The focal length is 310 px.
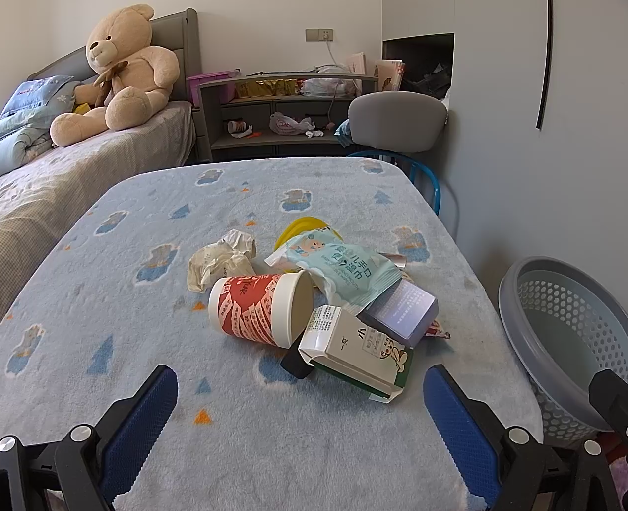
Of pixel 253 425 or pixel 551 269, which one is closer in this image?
pixel 253 425

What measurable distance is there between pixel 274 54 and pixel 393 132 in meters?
1.187

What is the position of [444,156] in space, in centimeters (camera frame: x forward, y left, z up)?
(104.4, -49.1, 38.4)

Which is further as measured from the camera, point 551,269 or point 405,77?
point 405,77

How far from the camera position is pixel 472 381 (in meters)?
0.234

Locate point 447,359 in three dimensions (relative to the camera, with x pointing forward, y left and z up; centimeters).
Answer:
(25.5, -12.7, -9.4)

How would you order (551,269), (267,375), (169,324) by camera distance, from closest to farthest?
(267,375) → (169,324) → (551,269)

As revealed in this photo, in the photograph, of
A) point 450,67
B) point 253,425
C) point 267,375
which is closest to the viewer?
point 253,425

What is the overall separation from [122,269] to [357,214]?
14.10 inches

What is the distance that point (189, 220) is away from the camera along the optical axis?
462 millimetres

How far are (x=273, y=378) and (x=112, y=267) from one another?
29.8 cm

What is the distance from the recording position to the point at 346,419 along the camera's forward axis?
21.2cm

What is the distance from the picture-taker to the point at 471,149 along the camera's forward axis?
84.4cm

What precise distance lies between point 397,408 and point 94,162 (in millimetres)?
976

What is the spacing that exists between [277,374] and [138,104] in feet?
4.028

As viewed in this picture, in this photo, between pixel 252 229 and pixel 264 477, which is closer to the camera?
pixel 264 477

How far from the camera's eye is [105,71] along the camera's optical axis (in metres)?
1.163

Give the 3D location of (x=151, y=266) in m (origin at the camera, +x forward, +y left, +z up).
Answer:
(0.369, 0.217, -0.010)

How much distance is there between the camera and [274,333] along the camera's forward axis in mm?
232

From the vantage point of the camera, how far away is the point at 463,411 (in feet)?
0.252

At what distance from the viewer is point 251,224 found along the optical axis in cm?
44.5

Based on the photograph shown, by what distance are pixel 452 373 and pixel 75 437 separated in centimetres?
27.7

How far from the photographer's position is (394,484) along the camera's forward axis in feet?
0.544
